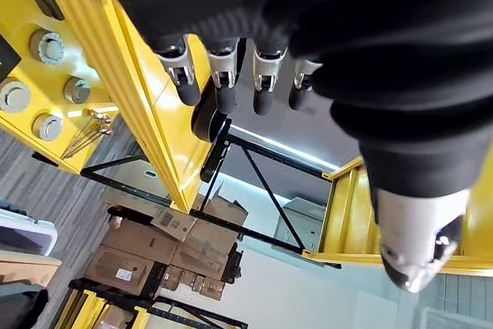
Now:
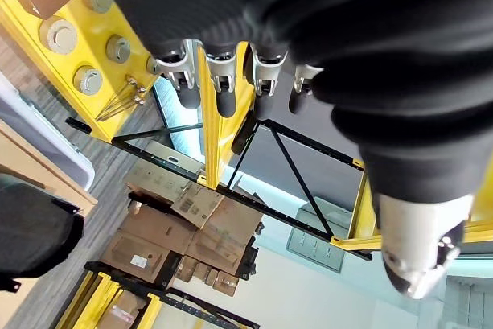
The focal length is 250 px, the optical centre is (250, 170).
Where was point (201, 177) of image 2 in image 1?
[173, 203]
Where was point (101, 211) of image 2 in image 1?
[80, 231]
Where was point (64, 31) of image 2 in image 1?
[15, 92]
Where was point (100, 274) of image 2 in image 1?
[85, 292]
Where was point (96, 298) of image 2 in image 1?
[83, 315]
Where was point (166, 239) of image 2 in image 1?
[149, 250]
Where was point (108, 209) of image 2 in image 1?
[88, 228]
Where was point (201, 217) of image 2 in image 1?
[182, 230]
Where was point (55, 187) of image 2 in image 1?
[14, 271]
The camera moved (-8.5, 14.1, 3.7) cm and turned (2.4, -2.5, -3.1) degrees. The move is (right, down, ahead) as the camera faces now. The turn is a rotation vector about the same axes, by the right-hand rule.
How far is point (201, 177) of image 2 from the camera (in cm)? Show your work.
Match in image 1: (173, 203)
Lens distortion: small
Corrected for the turn = (173, 203) rotated by (-2.4, 2.5, 3.1) degrees = (182, 209)
Shift in y = 209 − 177 = 32 px
Pixels from centre = 209 − 170 = 39 px
Depth = (focal length × move down − pixels from centre × move ahead) ÷ shift = (250 × 14.1 − 39 × 3.7) ÷ 32 = (3525 − 144.3) ÷ 32 = 3380.7 ÷ 32 = 105.6 cm
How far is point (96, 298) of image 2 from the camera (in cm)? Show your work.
Match in image 1: (83, 315)
Lens distortion: small
Corrected for the turn = (83, 315) rotated by (-2.4, 2.5, 3.1) degrees = (87, 316)
Shift in y = 316 − 298 = 18 px
Pixels from centre = 316 − 170 = 146 px
Depth = (focal length × move down − pixels from centre × move ahead) ÷ shift = (250 × 14.1 − 146 × 3.7) ÷ 18 = (3525 − 540.2) ÷ 18 = 2984.8 ÷ 18 = 165.8 cm
